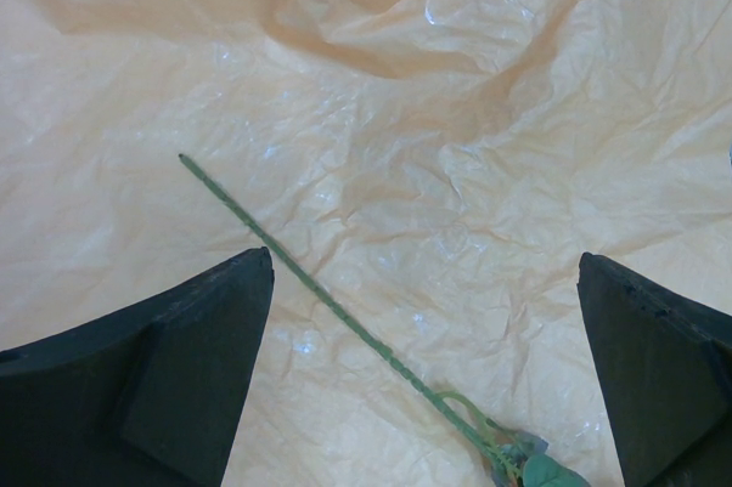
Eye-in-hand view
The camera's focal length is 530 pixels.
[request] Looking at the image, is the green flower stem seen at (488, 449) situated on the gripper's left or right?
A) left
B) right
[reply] B
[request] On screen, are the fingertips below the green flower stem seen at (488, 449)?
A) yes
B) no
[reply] B
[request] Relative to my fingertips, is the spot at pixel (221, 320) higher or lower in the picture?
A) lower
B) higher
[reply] A
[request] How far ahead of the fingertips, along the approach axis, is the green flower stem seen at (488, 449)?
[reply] 7 mm
